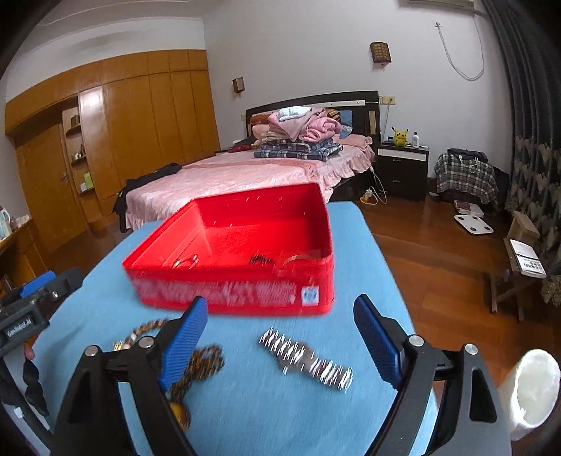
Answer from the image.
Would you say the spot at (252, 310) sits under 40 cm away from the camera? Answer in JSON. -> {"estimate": true}
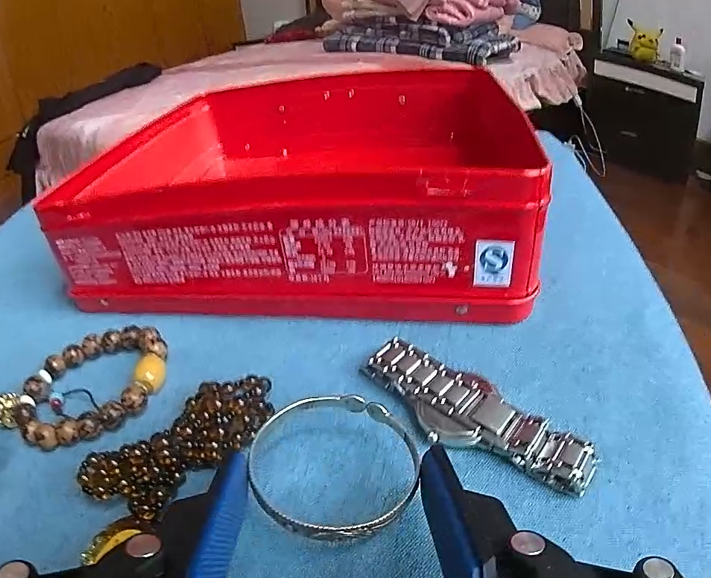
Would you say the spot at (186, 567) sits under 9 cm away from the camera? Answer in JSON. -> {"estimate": true}
